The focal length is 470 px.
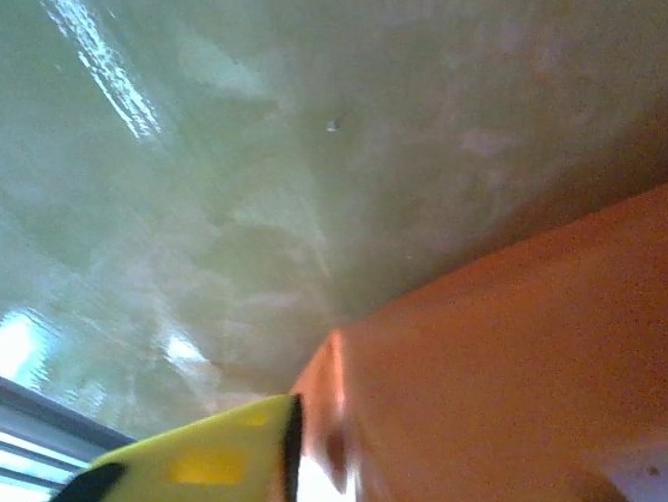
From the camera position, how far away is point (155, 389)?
208mm

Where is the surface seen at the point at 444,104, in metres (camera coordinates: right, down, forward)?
(0.025, -0.033, 0.107)

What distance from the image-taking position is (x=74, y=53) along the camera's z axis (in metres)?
0.085

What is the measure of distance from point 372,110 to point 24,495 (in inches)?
13.95

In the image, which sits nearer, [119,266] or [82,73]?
[82,73]

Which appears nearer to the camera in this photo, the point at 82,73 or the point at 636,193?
the point at 82,73

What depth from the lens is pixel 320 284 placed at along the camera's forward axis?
6.22 inches

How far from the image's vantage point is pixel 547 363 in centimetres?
12.7

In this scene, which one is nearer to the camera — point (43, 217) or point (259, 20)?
point (259, 20)

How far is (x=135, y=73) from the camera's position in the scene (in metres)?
0.090

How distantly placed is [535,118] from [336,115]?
0.049m

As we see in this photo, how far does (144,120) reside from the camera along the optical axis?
0.099 meters

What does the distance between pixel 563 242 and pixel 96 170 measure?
0.435 ft

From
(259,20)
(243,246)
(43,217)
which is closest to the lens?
(259,20)

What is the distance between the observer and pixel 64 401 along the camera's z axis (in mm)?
205

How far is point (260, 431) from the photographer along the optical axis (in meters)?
0.074

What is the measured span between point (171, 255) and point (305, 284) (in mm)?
44

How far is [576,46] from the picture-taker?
3.90 inches

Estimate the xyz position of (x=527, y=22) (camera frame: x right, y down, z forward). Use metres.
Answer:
(0.039, -0.046, 0.093)

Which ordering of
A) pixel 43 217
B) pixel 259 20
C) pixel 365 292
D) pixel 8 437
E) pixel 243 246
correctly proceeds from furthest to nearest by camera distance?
pixel 8 437 > pixel 365 292 > pixel 243 246 > pixel 43 217 > pixel 259 20

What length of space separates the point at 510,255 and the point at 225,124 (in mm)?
100

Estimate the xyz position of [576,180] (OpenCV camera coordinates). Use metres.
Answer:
(0.069, -0.020, 0.134)

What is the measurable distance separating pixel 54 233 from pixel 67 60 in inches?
2.07
